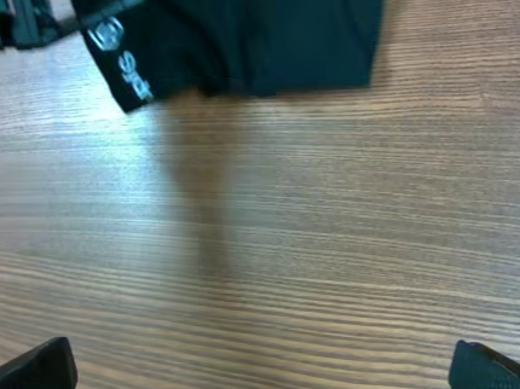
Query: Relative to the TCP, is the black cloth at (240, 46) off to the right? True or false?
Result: false
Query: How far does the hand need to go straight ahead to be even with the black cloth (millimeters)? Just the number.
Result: 243
